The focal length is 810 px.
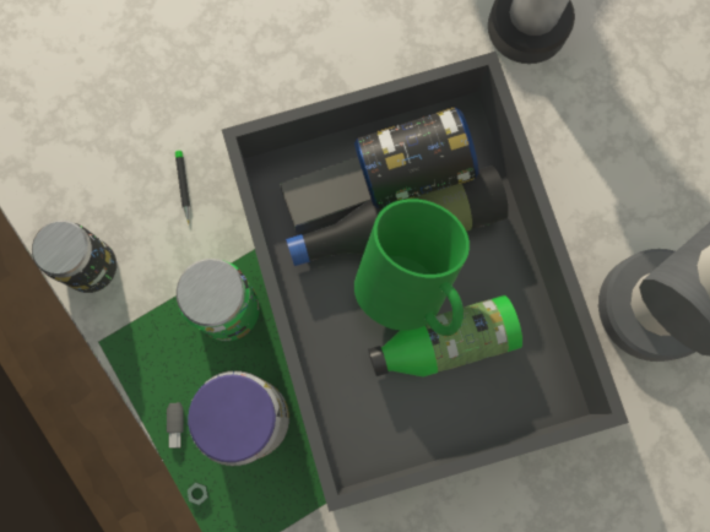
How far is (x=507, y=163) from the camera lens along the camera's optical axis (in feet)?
2.932

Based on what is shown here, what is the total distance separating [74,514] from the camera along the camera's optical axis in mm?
1438

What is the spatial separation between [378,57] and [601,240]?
32.5 centimetres

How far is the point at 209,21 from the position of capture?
94.2 cm

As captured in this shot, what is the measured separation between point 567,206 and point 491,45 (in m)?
0.206

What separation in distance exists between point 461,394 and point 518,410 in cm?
6.1

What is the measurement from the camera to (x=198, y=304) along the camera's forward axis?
757mm

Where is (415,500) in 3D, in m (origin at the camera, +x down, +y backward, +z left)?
(0.244, -0.845, -0.062)

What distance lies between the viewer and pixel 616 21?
0.949 m

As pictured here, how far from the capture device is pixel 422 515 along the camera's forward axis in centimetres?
84.2

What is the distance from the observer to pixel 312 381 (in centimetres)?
86.3

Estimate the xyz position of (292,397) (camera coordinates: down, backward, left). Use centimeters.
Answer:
(14.1, -86.2, 6.7)

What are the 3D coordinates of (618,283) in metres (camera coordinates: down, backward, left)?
(0.019, -0.855, -0.274)

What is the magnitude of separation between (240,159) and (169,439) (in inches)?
11.89

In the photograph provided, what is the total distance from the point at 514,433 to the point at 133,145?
52.6cm

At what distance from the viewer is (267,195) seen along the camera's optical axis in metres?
0.901

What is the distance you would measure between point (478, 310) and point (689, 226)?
0.875 ft

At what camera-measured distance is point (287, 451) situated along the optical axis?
0.852 m
